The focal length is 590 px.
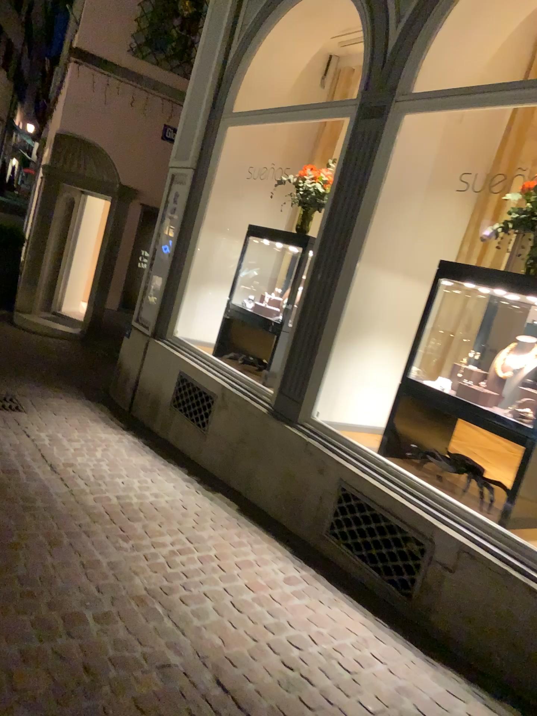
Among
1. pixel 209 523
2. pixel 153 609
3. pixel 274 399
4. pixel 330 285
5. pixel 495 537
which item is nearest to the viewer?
pixel 153 609

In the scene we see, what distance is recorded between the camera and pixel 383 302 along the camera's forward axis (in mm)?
3854

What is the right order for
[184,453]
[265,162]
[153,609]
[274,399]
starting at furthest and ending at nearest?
[265,162] → [184,453] → [274,399] → [153,609]

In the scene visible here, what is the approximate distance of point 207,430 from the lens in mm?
4520

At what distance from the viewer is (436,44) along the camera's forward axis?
345 cm

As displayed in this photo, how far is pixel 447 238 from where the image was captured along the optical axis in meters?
3.96

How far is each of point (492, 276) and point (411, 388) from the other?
770 millimetres

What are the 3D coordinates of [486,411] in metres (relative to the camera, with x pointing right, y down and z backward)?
(1.13, 0.31, -3.07)

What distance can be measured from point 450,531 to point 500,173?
2.26 meters

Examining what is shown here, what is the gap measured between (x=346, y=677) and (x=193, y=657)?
1.91ft

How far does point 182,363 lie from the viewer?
4941mm

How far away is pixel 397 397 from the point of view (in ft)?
11.5

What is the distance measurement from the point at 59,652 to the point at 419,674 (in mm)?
1378

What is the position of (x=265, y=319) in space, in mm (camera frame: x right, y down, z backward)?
(-15, -246, -4656)

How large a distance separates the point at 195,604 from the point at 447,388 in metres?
1.74

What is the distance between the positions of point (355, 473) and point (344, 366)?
816 mm

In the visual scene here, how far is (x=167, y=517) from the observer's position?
11.1 ft

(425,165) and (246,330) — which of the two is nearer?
(425,165)

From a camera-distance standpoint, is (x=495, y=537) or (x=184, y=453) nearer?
(x=495, y=537)

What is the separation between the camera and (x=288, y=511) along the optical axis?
3.62 m

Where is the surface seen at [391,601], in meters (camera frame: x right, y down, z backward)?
(0.59, 1.20, -2.85)

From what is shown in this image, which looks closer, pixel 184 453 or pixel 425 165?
pixel 425 165

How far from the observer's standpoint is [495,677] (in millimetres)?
2400
